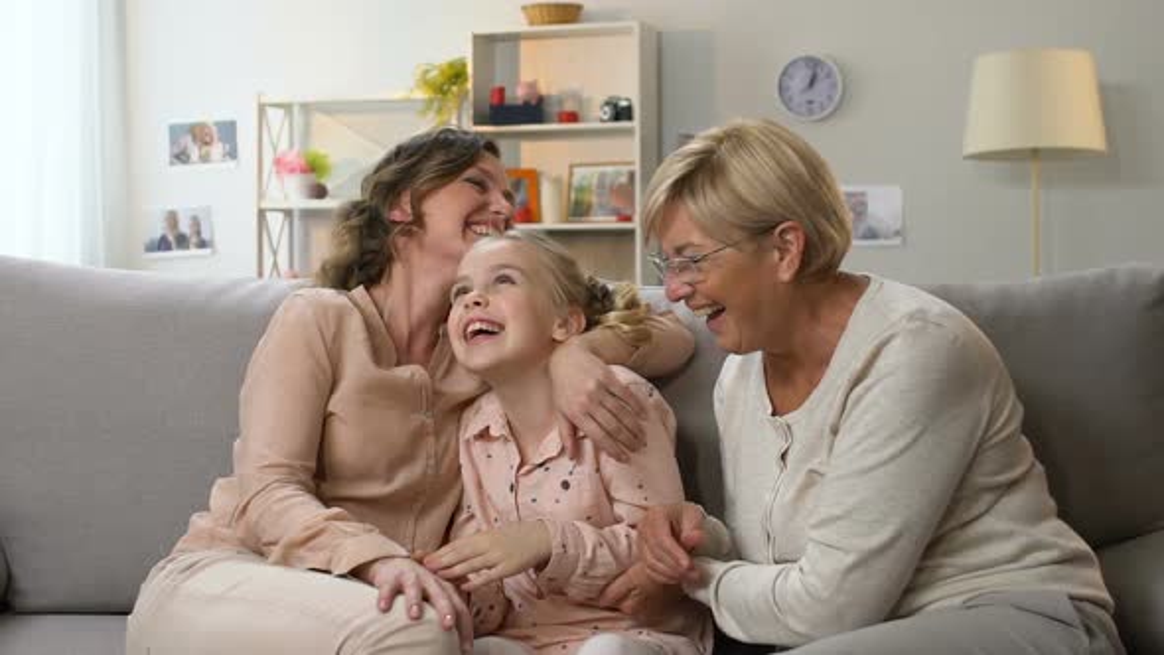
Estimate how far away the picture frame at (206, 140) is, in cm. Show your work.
Edge pixels: (168, 145), (237, 142)
Actual size ≈ 28.6 cm
Apparent size = √((237 - 168)² + (145 - 142)²) = 69 px
Focal length ≈ 1530 px
Depth = focal length · actual size / apparent size = 1530 · 28.6 / 69 = 634.2 cm
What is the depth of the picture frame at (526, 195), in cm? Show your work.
Edge pixels: (523, 167), (525, 223)
Actual size ≈ 21.1 cm
Apparent size = √((525 - 523)² + (223 - 167)²) = 56 px
Depth = focal length · actual size / apparent size = 1530 · 21.1 / 56 = 576.5 cm
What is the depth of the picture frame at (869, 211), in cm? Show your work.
Edge pixels: (843, 197), (903, 197)
Actual size ≈ 22.4 cm
Apparent size = 903 - 843 = 60 px
Depth = focal length · actual size / apparent size = 1530 · 22.4 / 60 = 571.2 cm
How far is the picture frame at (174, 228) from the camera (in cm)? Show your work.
Edge pixels: (143, 245), (214, 242)
Actual size ≈ 29.3 cm
Apparent size = √((214 - 143)² + (245 - 242)²) = 71 px
Depth = focal length · actual size / apparent size = 1530 · 29.3 / 71 = 631.4 cm
